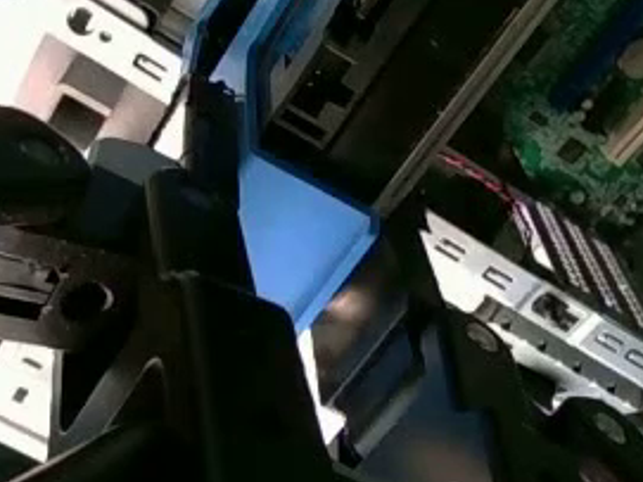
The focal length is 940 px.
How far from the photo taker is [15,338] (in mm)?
105

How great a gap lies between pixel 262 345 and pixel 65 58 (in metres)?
0.420

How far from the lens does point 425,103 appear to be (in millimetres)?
140

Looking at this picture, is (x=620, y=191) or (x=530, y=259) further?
(x=620, y=191)

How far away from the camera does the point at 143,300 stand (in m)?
0.100

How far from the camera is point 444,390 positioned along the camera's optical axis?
11.3cm

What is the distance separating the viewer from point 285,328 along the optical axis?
9.6 centimetres

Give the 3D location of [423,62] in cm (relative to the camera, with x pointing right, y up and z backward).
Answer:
(1.5, 2.6, -13.9)

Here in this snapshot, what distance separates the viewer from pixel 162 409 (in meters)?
0.086

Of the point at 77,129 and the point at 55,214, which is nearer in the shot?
the point at 55,214

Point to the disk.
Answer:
(309, 41)

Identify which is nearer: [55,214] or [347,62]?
[55,214]

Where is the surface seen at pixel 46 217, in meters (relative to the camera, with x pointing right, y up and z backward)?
(-0.031, 0.003, -0.102)

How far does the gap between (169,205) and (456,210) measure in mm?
249

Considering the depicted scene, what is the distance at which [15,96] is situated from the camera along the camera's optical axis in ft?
1.620

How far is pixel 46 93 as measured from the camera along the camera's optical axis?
18.70 inches

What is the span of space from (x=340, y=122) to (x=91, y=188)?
0.139 ft
